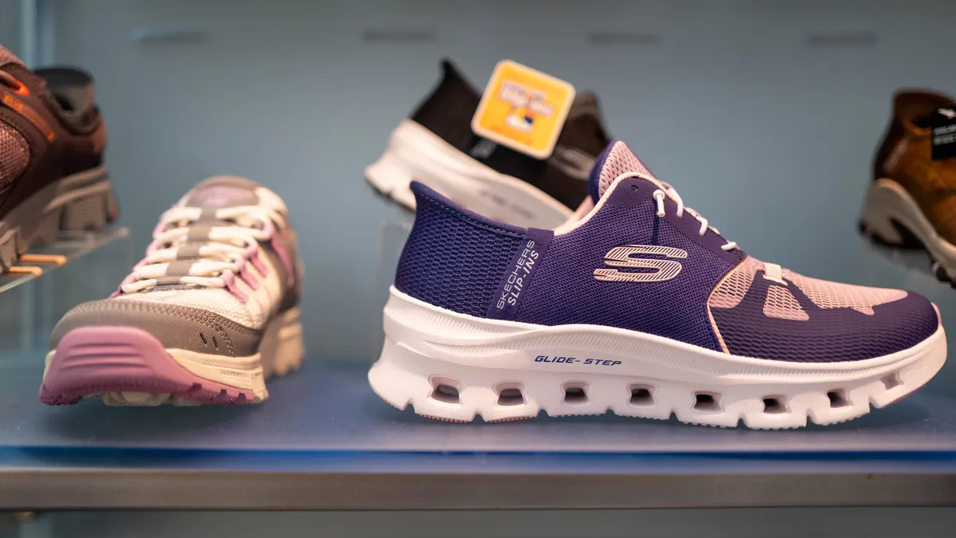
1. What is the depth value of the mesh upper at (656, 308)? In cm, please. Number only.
51.7
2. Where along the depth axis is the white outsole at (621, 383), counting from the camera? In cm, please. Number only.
52.6
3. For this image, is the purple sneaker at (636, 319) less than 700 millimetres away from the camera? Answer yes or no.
yes
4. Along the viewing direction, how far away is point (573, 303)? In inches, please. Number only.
20.2
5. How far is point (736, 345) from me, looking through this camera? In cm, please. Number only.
51.9
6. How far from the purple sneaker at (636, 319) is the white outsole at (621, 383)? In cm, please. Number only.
3.3
